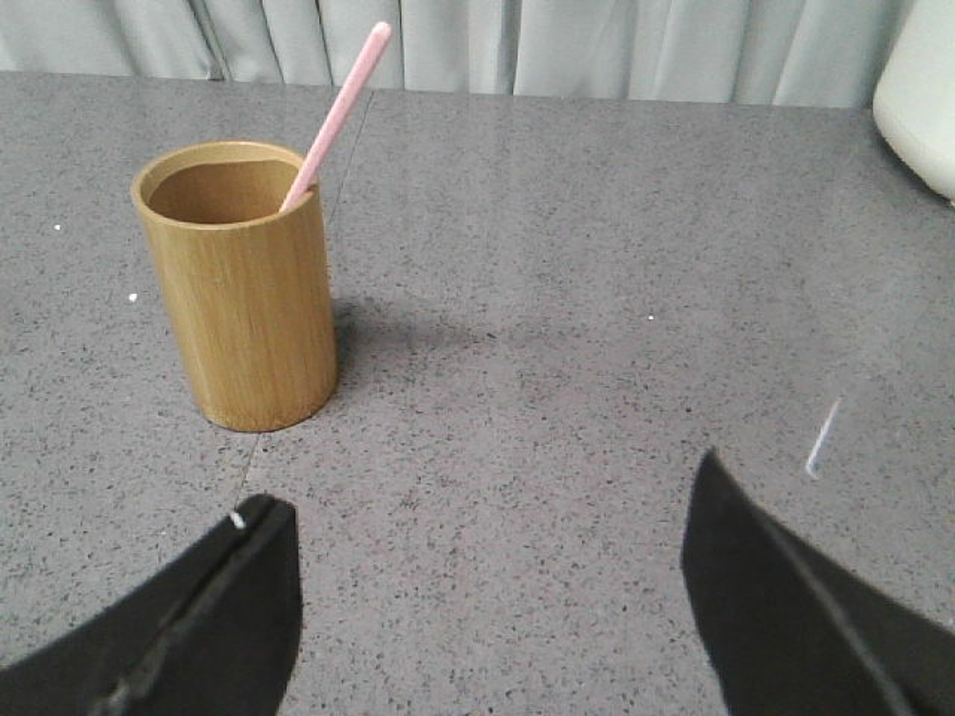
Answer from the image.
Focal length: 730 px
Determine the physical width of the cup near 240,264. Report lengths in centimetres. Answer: Around 7.9 centimetres.
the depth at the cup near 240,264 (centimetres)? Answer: Around 32.6 centimetres.
